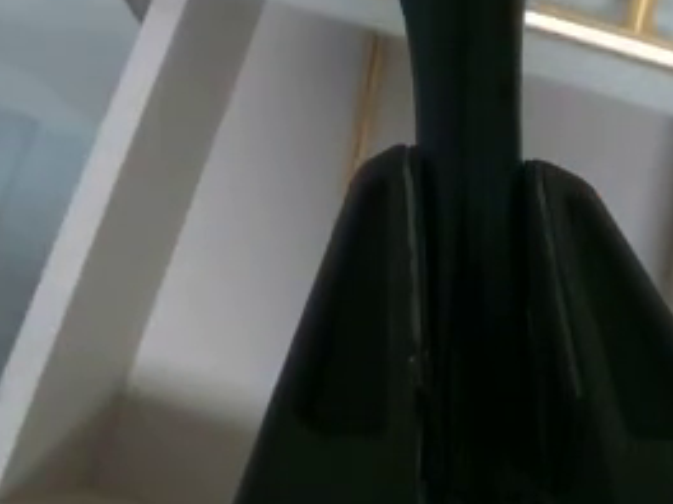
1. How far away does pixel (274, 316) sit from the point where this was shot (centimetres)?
Roughly 55.9 cm.
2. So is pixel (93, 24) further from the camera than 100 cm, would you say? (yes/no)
no
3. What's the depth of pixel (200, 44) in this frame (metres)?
Close to 0.486 m.
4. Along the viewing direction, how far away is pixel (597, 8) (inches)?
That's 12.4 in.
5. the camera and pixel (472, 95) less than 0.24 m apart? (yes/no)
yes
